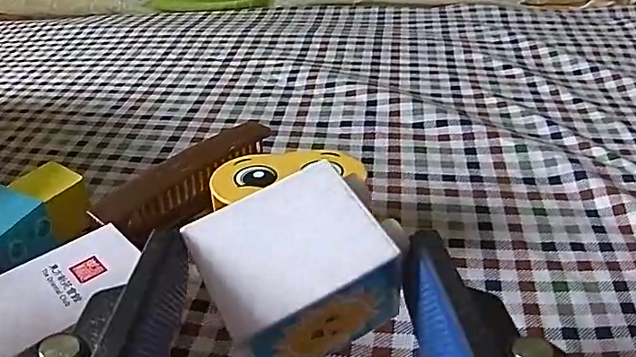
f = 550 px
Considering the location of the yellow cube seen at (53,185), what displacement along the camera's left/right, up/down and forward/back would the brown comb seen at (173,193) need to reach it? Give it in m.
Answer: left 0.055 / up 0.002 / back 0.003
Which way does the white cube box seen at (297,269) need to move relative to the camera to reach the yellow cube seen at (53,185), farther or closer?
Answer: farther
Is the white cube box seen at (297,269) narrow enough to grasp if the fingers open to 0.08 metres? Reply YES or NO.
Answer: YES.
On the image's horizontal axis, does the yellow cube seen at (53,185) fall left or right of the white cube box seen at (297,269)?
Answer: left
